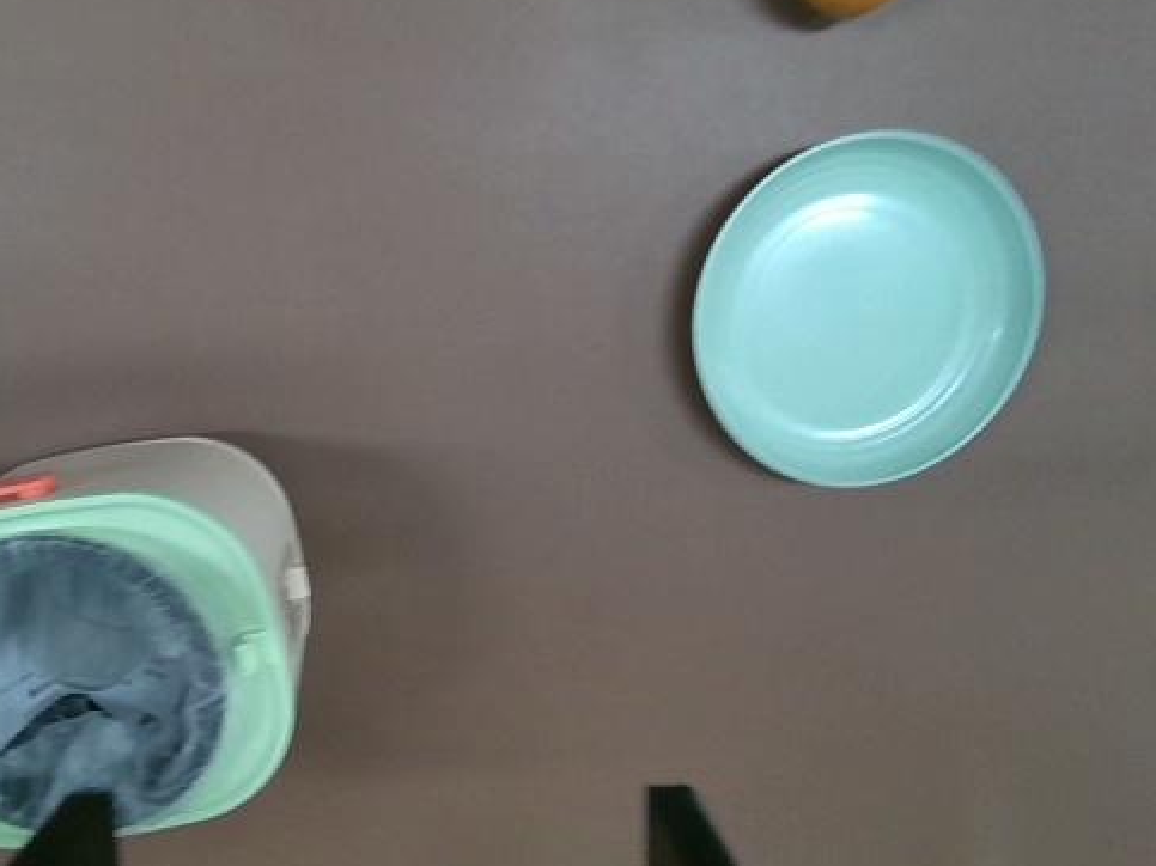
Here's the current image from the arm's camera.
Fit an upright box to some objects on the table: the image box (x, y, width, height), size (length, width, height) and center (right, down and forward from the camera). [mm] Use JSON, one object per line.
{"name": "light blue plate", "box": [692, 132, 352, 354], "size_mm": [194, 193, 22], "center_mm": [161, -67, 559]}

